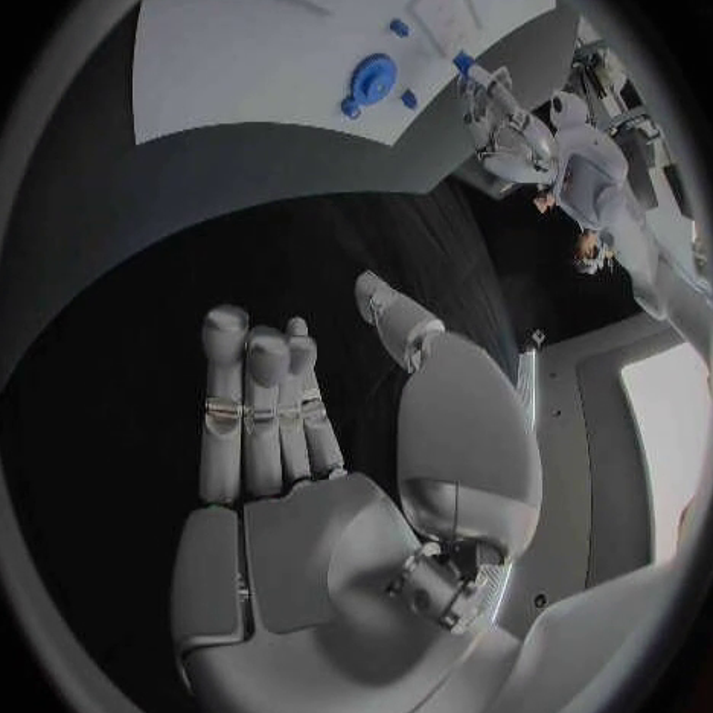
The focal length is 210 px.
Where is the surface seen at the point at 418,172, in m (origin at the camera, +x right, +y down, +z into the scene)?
(0.189, -0.439, 0.510)

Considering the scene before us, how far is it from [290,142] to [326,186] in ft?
0.523

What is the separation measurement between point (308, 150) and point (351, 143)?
8.2 centimetres

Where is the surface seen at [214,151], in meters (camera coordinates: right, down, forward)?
(-0.150, -0.177, 0.145)

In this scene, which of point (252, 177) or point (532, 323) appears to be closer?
point (252, 177)

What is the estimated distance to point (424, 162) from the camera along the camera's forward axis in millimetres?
460

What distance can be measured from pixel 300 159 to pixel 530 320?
3614mm

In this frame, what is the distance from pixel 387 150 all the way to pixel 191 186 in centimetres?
35.8

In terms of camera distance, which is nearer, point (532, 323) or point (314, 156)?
point (314, 156)

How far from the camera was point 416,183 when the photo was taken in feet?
1.909

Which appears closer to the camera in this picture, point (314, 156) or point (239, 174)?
point (239, 174)

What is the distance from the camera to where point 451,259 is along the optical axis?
5.244ft

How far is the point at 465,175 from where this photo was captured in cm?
100.3

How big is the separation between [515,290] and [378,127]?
329.9cm

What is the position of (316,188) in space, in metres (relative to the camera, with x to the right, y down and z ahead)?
(-0.075, -0.260, 0.342)

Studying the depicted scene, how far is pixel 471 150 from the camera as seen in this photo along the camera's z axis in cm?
48.5

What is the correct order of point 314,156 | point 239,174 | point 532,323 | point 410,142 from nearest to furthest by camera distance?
point 239,174, point 314,156, point 410,142, point 532,323

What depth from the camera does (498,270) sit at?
2.513 m

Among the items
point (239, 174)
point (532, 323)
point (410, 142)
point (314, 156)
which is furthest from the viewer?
point (532, 323)

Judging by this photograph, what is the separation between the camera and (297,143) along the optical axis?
21.5 centimetres

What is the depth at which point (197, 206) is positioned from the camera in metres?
0.190

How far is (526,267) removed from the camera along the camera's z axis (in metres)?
2.314

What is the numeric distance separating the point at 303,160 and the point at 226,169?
122mm
